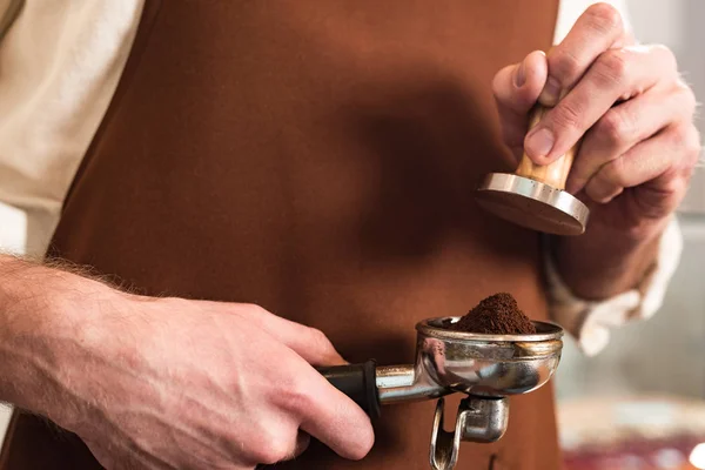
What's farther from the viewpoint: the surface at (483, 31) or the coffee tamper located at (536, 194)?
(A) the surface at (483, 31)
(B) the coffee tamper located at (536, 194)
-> (A) the surface at (483, 31)
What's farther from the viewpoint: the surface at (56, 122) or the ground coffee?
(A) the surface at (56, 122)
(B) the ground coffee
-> (A) the surface at (56, 122)
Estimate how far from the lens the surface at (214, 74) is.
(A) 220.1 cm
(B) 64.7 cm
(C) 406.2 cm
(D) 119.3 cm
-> (B) 64.7 cm
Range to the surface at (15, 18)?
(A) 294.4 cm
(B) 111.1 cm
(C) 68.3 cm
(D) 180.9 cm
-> (C) 68.3 cm
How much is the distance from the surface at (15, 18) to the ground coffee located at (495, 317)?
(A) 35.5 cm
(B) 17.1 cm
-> (A) 35.5 cm
